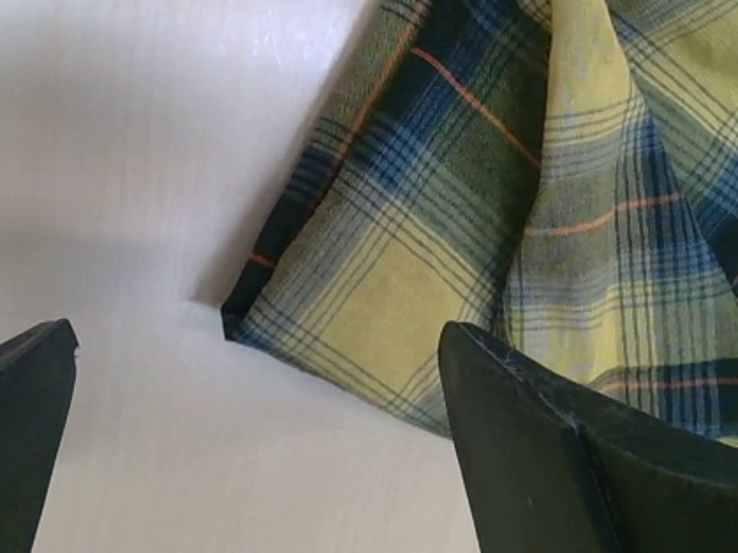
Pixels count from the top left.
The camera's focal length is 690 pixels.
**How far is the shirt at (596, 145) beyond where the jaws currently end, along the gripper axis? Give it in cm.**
Approximately 6 centimeters

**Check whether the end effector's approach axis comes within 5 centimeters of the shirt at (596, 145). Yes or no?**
No

